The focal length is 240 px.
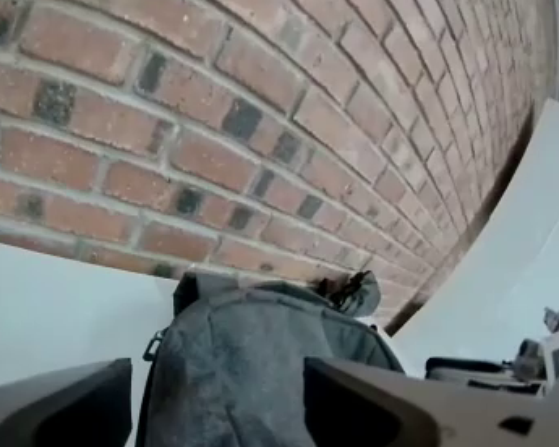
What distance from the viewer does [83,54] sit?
0.16m

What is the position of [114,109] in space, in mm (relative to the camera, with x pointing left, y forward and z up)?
(159, 198, 120)

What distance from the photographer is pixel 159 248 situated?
30.7cm

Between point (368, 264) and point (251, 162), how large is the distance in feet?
1.57

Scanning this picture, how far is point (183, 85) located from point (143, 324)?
0.28 m

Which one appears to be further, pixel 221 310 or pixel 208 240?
pixel 208 240

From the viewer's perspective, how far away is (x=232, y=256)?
387mm

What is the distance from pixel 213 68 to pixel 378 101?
0.27m

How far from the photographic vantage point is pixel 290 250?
45.3 centimetres

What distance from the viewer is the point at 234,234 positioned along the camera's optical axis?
365 millimetres

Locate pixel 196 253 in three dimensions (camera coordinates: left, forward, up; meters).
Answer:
(0.121, 0.345, -0.044)

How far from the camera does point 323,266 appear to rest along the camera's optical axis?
0.54 metres

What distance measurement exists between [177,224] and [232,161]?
0.11 meters

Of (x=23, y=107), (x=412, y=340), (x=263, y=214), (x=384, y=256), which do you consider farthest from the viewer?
(x=412, y=340)

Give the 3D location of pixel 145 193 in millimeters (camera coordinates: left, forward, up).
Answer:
(157, 260, 38)

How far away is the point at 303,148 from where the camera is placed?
35.0 centimetres

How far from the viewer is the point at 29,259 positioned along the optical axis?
19.0 cm

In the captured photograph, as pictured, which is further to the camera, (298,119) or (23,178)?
(298,119)

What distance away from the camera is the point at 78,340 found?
0.574 ft

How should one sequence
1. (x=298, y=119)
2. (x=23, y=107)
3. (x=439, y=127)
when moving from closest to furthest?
(x=23, y=107) → (x=298, y=119) → (x=439, y=127)

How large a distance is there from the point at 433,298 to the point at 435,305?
0.098ft

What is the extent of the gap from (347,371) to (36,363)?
0.831 feet

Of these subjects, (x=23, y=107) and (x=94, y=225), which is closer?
(x=23, y=107)
